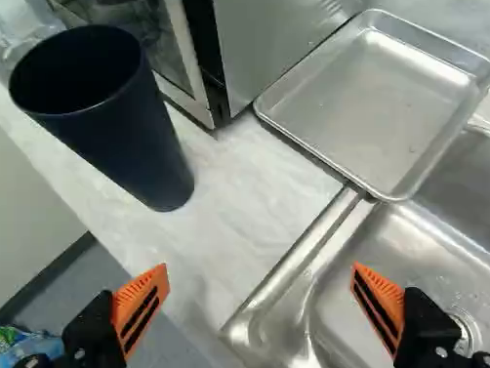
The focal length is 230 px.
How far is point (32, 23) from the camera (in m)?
0.227
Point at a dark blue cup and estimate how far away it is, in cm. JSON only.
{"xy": [122, 118], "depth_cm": 15.2}
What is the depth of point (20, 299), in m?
1.036
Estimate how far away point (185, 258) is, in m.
0.271
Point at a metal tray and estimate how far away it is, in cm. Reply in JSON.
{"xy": [377, 100], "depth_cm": 34.3}
